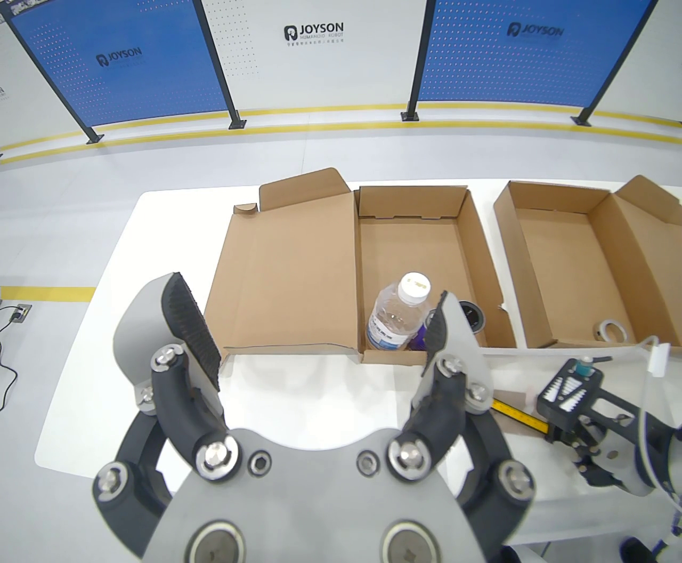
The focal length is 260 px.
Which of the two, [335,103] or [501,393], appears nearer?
[501,393]

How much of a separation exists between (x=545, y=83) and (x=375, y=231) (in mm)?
2554

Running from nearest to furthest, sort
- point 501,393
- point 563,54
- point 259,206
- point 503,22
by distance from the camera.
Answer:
point 501,393, point 259,206, point 503,22, point 563,54

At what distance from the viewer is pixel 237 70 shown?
1.90 m

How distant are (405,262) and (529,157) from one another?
2070mm

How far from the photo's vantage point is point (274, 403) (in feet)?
1.27

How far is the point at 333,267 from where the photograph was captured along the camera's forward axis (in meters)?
0.42

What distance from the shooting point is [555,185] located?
471 mm

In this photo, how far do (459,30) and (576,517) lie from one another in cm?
246.0

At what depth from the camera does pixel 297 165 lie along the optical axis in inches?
74.15

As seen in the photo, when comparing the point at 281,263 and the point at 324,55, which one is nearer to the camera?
the point at 281,263

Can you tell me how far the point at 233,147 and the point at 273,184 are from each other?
6.215 feet

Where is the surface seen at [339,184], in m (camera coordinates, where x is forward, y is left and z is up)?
(0.486, -0.031, 0.192)

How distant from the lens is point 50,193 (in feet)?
6.44

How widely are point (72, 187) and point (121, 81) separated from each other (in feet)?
3.19

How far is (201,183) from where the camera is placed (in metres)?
1.86

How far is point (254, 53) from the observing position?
178.9 centimetres

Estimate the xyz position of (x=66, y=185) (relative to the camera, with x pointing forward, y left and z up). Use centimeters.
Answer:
(199.3, 215.9, 83.2)

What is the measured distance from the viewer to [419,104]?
2099 millimetres

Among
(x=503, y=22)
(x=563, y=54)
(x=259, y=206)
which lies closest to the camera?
(x=259, y=206)

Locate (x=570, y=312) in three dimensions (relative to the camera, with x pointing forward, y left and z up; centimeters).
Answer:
(41.8, -42.8, -4.9)

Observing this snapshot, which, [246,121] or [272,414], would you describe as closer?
[272,414]

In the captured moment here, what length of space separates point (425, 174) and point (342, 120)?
0.91 m
